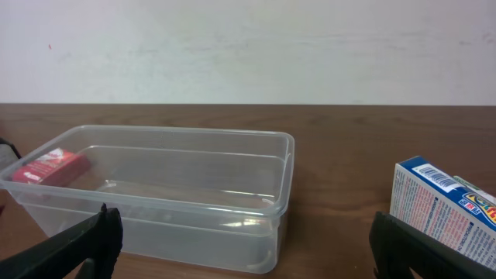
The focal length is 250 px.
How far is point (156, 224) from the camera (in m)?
0.241
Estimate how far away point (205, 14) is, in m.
0.532
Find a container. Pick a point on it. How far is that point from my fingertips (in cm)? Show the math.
Where the fingertips would meet: pixel (245, 230), depth ≈ 9.5 cm
Container: pixel (195, 182), depth ≈ 35.9 cm
Forward = object depth − fingertip depth = 35.9 − 9.5 = 26.4 cm
Right of the fingertips ≈ -7.1 cm
Down from the fingertips ≈ 2.8 cm
Straight-line distance = √(forward² + right² + down²) = √(26.4² + (-7.1)² + 2.8²) = 27.5 cm
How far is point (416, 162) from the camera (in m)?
0.228
